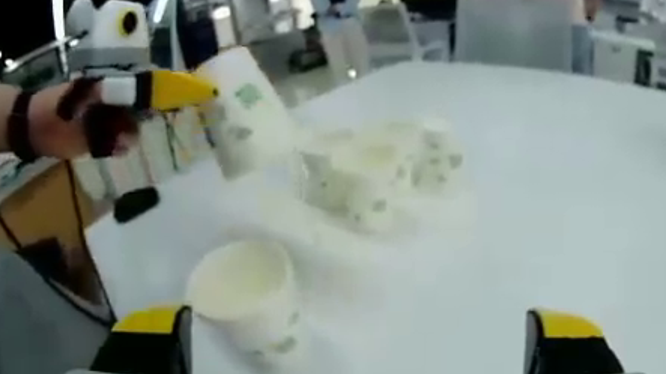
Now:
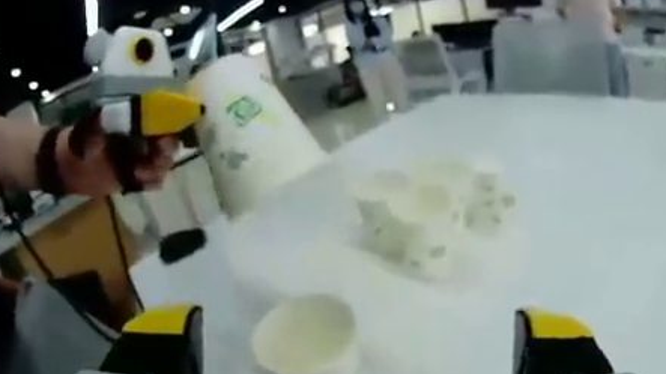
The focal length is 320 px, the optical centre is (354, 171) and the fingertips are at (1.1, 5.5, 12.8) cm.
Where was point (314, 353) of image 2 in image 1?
[245, 297]
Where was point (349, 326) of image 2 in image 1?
[281, 272]
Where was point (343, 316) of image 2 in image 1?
[276, 262]
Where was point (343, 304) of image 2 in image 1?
[278, 251]
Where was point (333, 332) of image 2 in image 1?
[264, 277]
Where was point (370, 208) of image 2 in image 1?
[315, 161]
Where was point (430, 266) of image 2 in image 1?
[371, 220]
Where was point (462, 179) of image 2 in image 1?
[410, 137]
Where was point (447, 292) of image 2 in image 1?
[388, 246]
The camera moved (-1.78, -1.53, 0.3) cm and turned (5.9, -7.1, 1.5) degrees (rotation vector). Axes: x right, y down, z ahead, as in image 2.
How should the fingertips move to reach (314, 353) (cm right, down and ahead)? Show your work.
In image 1: (245, 297)
Lens distortion: too large to triangulate
Depth: about 17.3 cm
Right of the camera: about -2.4 cm
Down from the camera: about 11.3 cm
Offset = (right, down, depth) - fingertips = (-2.4, 11.3, 17.3) - (1.1, 5.5, 12.8) = (-3.5, 5.8, 4.5) cm
Between the fingers? no
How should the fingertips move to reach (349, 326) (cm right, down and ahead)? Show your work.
In image 1: (281, 272)
Lens distortion: too large to triangulate
Depth: about 18.7 cm
Right of the camera: about -0.3 cm
Down from the camera: about 9.9 cm
Offset = (right, down, depth) - fingertips = (-0.3, 9.9, 18.7) - (1.1, 5.5, 12.8) = (-1.4, 4.4, 5.9) cm
Between the fingers? no
